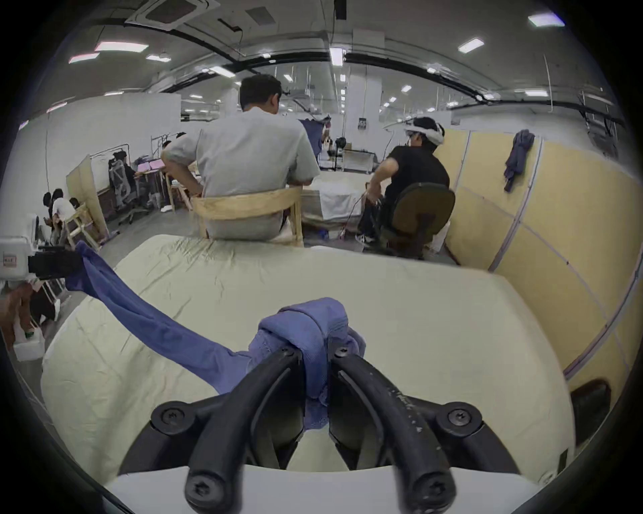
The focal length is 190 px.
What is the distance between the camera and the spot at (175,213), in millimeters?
2377 mm
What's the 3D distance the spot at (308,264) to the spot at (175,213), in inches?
114.4 in
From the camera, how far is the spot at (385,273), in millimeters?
674 mm
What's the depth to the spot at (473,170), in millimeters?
1324 mm
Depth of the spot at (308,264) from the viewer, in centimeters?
69.7 cm
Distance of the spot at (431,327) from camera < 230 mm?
nope
